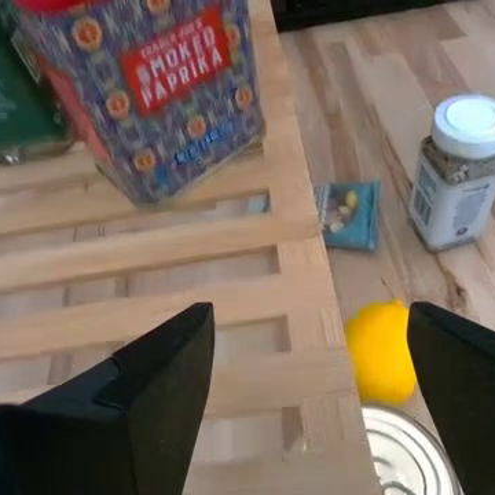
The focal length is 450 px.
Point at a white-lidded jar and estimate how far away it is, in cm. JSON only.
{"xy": [462, 160], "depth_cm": 27.2}
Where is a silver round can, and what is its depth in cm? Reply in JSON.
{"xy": [414, 468], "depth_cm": 22.3}
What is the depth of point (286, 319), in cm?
13.7
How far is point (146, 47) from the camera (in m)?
0.13
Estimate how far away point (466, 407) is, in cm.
8.0
